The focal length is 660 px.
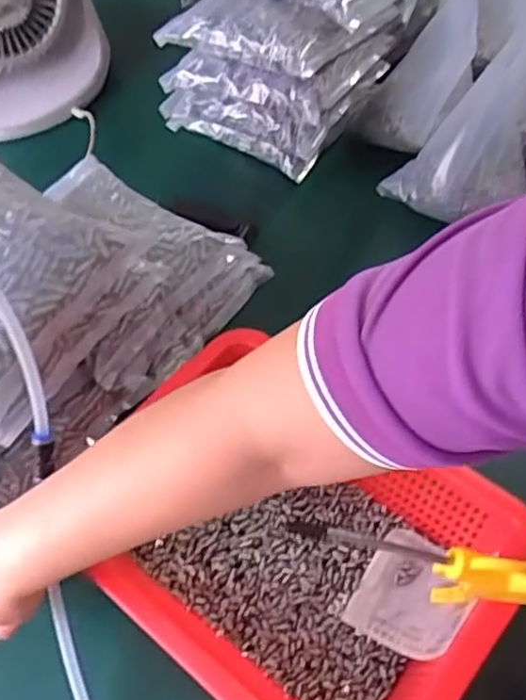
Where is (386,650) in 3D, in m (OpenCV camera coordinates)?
(0.093, 0.228, 0.489)

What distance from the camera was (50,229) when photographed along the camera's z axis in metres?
0.52

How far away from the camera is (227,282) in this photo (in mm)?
680

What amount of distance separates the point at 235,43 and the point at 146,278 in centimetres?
32.8

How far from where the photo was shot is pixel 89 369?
56.6 centimetres

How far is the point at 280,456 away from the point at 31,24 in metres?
0.75

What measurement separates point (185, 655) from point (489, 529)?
23.4cm

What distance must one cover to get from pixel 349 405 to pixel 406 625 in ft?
0.97

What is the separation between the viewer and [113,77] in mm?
987

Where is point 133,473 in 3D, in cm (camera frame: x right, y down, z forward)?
(-6.3, 6.1, 32.6)

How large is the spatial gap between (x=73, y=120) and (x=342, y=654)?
0.74 metres

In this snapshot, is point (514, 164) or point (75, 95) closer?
point (514, 164)

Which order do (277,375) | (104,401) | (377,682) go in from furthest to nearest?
(104,401) → (377,682) → (277,375)

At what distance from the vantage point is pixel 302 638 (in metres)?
0.49

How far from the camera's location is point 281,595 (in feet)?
1.65

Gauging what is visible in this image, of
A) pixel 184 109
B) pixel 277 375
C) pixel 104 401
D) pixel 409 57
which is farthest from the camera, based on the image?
pixel 184 109

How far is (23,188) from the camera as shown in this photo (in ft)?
1.83

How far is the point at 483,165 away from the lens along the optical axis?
2.174ft

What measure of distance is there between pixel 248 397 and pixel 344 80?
22.41 inches

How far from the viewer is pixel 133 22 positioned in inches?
40.11

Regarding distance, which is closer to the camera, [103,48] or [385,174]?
[385,174]

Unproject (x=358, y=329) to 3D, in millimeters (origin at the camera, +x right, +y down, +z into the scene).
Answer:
(40, -8, 272)

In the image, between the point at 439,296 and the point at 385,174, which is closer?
the point at 439,296
